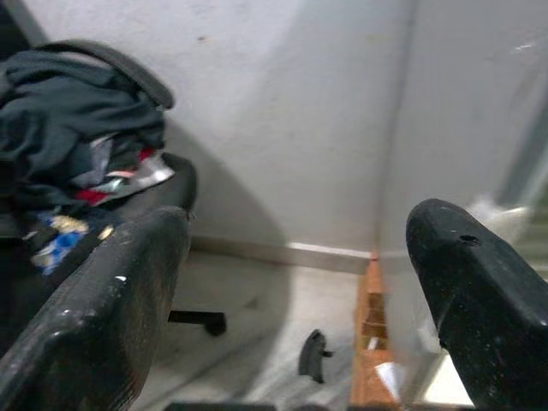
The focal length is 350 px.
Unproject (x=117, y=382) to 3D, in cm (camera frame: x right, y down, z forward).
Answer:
(-2.9, 3.3, 6.3)

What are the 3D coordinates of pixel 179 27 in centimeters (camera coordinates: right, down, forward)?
(-19.0, -35.6, 69.2)

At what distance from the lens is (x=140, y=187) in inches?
24.71

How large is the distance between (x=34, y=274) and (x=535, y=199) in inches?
22.32

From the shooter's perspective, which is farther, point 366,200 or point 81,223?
point 366,200

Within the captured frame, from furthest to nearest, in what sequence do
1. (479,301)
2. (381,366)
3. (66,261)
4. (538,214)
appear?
(381,366), (66,261), (538,214), (479,301)

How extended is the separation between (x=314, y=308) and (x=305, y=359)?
0.141m

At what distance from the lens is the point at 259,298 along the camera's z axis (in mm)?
984

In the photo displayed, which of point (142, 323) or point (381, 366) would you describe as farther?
point (381, 366)

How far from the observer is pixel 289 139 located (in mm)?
808

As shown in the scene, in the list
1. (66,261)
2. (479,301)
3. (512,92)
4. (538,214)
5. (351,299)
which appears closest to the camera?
(479,301)

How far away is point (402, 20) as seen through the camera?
58.8 centimetres

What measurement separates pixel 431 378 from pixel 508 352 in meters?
0.529

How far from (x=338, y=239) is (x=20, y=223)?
0.712 m

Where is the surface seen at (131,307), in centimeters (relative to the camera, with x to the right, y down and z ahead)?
(-2.7, 1.9, 6.4)

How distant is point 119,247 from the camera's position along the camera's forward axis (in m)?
0.069

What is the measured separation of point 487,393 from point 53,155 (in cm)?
61.5

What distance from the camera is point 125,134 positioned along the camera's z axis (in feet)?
1.974

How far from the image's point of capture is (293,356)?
864 mm

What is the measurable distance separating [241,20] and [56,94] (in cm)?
35.2

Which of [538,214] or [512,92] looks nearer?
[512,92]

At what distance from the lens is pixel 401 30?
0.599 m

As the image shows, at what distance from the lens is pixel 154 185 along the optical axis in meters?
0.640
